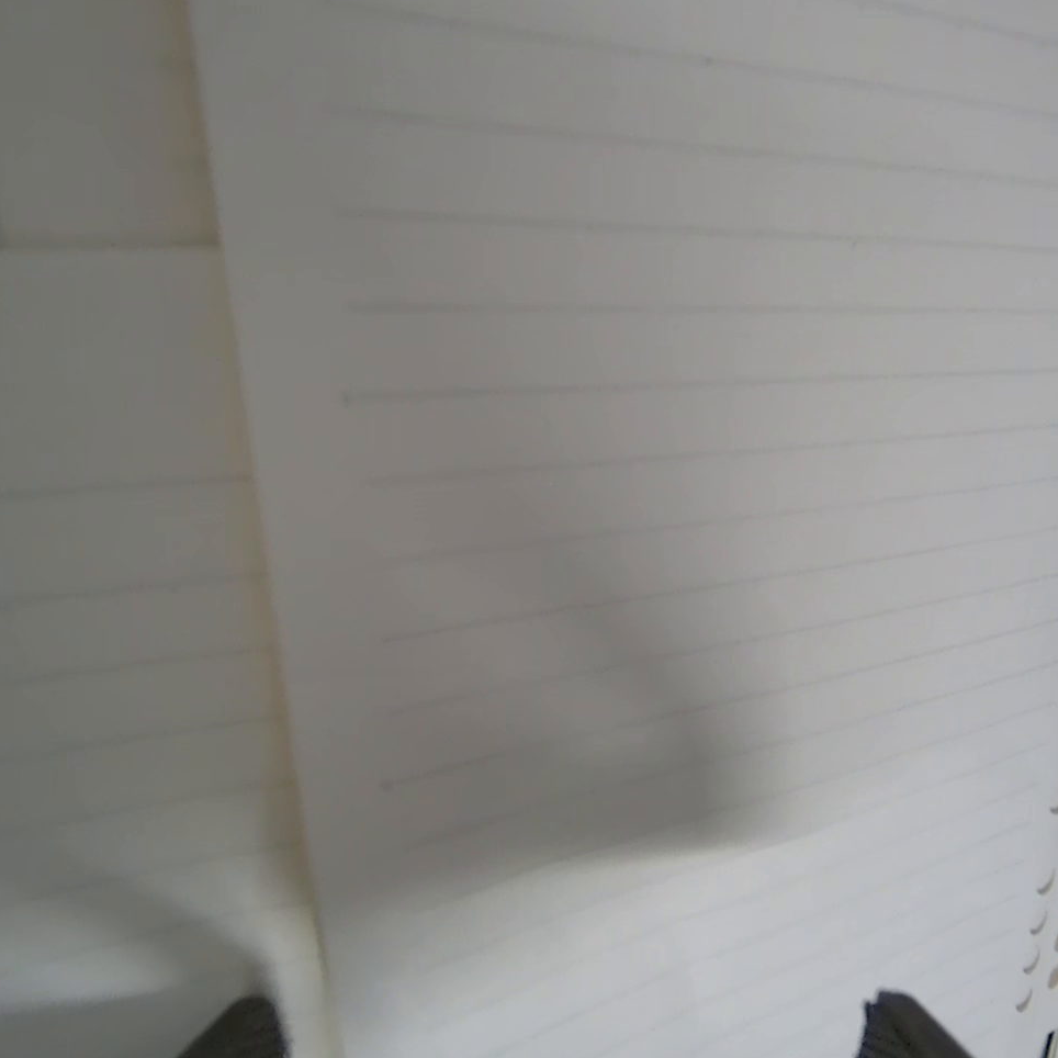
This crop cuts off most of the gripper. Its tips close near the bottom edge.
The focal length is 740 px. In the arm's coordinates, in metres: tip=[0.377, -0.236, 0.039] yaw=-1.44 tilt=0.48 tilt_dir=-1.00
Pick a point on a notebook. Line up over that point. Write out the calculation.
Notebook: at (857, 352)
Spot straight below the gripper: (521, 947)
Gap right in the picture ≈ 0.048 m
Gap up in the picture ≈ 0.079 m
Picture right, in the arm's axes = (cos(yaw), sin(yaw)) = (cos(-1.44), sin(-1.44)) = (0.130, -0.991)
Picture up, in the arm's axes = (-sin(yaw), cos(yaw)) = (0.991, 0.130)
Move = gap right · picture right + gap up · picture up = 0.048 · (0.130, -0.991) + 0.079 · (0.991, 0.130) = (0.085, -0.037) m
Target = tip + move = (0.377, -0.236) + (0.085, -0.037) = (0.462, -0.273) m
Length of the move = √(0.085² + (-0.037)²) = 0.093 m
Lined up to begin with (within 0.02 m)? 0.093 ≥ 0.02, so no
